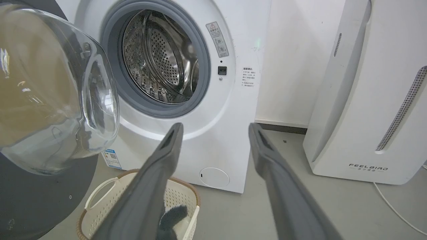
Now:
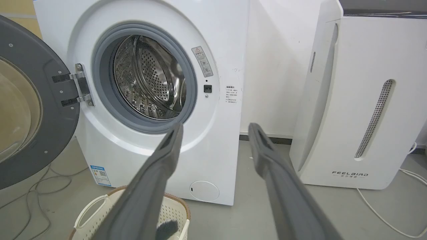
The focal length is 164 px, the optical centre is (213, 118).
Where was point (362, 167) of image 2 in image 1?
[382, 161]
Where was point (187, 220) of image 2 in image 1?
[197, 207]
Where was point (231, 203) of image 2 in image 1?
[241, 191]
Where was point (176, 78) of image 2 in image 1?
[187, 61]
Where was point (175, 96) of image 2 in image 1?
[185, 81]
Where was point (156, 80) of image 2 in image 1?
[166, 63]
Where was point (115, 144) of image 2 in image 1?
[125, 128]
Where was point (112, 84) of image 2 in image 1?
[122, 65]
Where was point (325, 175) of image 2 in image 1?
[340, 167]
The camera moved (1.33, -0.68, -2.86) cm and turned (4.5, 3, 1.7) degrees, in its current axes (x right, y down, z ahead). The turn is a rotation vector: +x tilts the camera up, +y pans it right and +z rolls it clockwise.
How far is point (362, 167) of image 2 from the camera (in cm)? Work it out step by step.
Same point in image 1: (382, 161)
Lens distortion: too large to triangulate
Estimated depth ≈ 63.4 cm
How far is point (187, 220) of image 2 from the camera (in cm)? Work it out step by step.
Same point in image 1: (197, 207)
Lens distortion: small
With the camera's turn undone = (197, 207) rotated by (-4.5, -3, -1.7) degrees = (190, 226)
Disparity in y = 226 - 220 = 6 px, too small to triangulate
Estimated depth ≈ 44.0 cm
